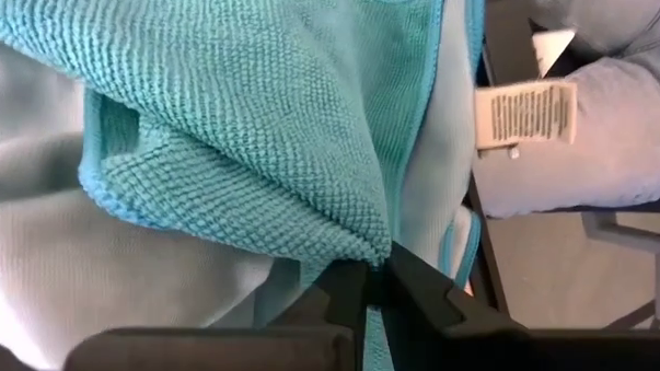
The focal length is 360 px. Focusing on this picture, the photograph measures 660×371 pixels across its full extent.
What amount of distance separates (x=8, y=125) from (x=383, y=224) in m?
0.125

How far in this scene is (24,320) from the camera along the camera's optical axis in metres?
0.086

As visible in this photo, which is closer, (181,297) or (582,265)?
(181,297)

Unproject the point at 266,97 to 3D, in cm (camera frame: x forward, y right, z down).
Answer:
(9.2, -1.6, -2.2)

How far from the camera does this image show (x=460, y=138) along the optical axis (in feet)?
0.455

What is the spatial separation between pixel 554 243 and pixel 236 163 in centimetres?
134.9

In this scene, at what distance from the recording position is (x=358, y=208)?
9.1 cm

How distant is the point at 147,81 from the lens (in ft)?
0.265

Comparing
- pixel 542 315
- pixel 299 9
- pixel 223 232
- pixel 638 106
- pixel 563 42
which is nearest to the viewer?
pixel 223 232

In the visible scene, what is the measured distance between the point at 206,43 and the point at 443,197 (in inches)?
4.16

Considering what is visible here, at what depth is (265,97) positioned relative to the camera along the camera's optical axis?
0.092 metres

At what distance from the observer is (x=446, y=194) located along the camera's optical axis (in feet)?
0.482

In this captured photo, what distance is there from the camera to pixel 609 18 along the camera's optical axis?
49.2 centimetres

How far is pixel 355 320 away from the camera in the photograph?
0.060 m

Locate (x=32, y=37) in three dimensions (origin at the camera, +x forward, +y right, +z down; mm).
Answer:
(80, -66, -33)

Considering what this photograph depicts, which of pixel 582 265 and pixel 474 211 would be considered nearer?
pixel 474 211
